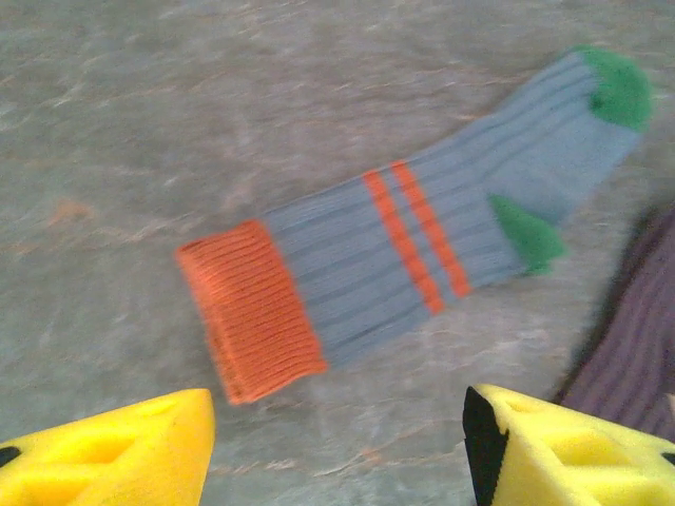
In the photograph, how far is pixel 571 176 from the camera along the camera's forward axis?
24.6cm

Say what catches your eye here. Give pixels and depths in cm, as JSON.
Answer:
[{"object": "grey-blue sock", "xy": [422, 248], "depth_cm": 21.7}]

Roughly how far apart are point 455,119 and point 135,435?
24.1 cm

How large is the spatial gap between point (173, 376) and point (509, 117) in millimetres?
233

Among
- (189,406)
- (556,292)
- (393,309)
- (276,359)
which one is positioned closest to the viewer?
(189,406)

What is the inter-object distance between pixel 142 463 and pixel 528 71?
1.019 ft

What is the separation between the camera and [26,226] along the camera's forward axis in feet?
0.594

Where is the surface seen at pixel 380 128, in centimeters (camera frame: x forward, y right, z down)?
(23.8, 2.8, -7.2)

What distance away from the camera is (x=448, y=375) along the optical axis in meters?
0.219

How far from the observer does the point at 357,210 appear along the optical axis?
211 millimetres

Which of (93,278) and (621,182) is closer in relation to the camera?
(93,278)

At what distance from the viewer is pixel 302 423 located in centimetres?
19.5

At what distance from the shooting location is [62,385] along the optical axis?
6.79 inches

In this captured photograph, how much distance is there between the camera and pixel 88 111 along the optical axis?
0.648 feet

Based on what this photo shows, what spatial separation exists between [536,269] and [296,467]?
0.161m

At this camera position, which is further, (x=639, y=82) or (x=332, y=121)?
(x=639, y=82)

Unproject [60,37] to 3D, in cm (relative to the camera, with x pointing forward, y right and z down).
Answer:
(20.1, -13.3, -10.6)

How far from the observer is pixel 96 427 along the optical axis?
7.4 centimetres
